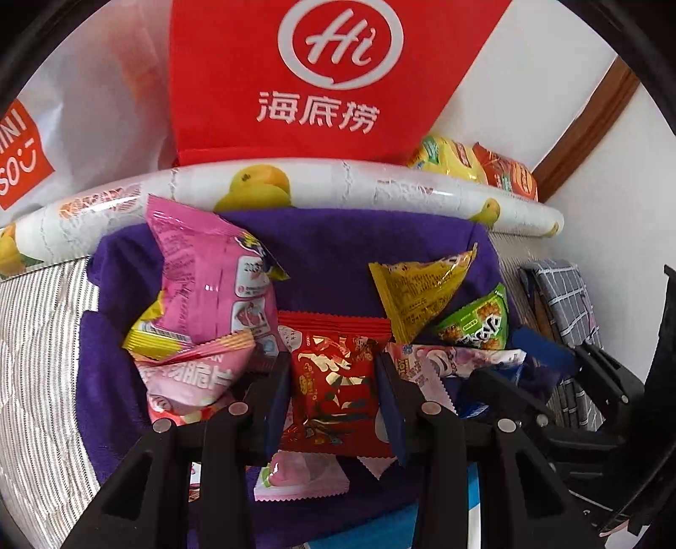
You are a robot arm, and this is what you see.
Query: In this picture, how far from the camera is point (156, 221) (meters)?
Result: 0.123 m
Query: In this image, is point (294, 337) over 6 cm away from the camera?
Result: Yes
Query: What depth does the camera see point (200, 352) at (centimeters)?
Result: 10.9 cm
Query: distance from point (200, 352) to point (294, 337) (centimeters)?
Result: 4.7 cm
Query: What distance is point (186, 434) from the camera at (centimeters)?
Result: 6.6 cm
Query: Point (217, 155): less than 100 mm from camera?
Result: No
